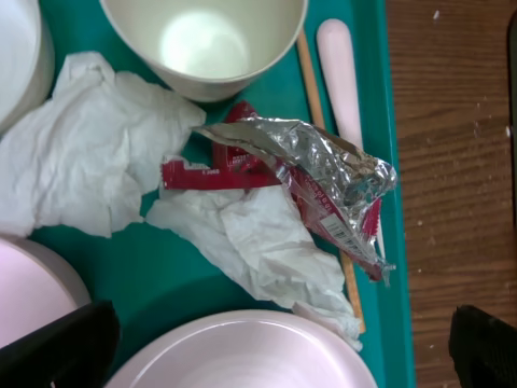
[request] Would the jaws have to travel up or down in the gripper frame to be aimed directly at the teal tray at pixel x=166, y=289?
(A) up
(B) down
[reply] B
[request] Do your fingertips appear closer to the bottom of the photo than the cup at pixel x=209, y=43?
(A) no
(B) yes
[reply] B
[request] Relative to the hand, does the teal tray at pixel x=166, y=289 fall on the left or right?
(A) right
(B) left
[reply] B
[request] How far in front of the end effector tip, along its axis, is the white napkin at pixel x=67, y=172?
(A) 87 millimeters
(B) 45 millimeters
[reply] A
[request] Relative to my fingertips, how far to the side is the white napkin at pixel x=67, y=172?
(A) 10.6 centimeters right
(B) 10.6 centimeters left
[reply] B
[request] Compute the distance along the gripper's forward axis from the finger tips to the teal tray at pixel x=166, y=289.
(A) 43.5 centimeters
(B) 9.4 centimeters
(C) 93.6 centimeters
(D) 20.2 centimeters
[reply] B
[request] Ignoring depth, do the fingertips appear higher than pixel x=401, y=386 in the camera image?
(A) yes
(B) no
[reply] A
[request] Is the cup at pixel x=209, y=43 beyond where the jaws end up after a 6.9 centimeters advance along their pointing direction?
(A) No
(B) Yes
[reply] B
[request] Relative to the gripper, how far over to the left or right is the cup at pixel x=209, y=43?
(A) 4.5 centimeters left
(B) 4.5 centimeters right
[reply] A
